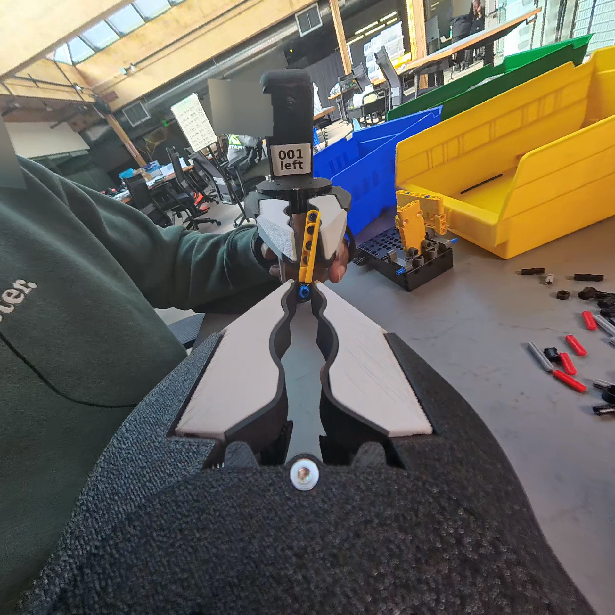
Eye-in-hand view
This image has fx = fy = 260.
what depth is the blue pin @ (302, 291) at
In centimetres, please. 14.0 centimetres
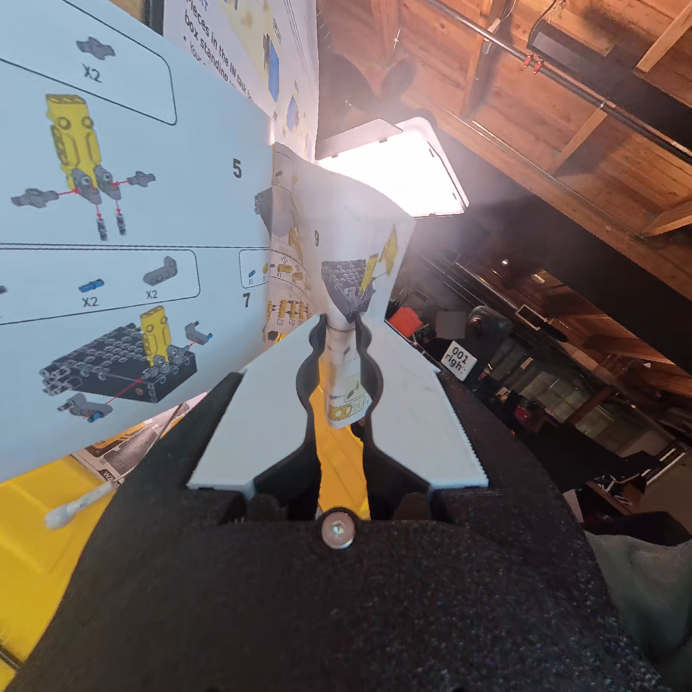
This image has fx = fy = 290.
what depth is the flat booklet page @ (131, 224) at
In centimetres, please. 9.5 centimetres
